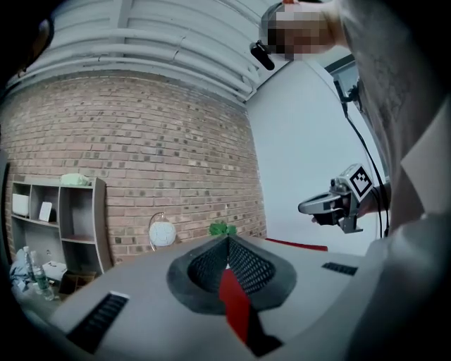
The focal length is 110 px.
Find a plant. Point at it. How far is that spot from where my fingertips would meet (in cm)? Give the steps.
Where the fingertips would meet: at (232, 229), depth: about 11.0 cm
Plant: at (216, 228), depth: about 67.7 cm
Forward = object depth - fingertip depth = 67.7 - 11.0 = 56.7 cm
Right of the fingertips: about -6.5 cm
Down from the fingertips: about 27.2 cm
Distance = sqrt(forward^2 + right^2 + down^2) = sqrt(56.7^2 + (-6.5)^2 + 27.2^2) = 63.2 cm
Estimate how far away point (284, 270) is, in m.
0.04
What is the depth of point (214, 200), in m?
0.86
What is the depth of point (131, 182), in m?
0.55
